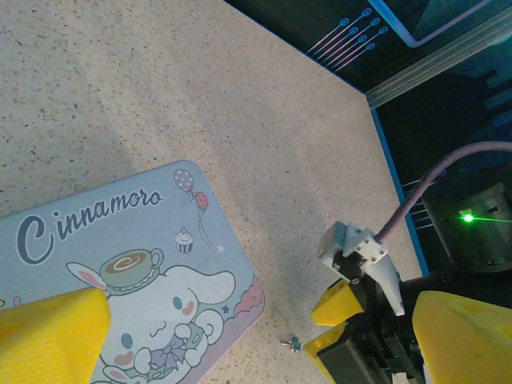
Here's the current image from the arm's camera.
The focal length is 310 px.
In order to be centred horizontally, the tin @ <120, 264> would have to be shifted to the right.
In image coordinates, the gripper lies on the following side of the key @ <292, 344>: left.
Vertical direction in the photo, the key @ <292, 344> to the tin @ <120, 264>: up.
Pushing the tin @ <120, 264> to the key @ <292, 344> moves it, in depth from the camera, farther
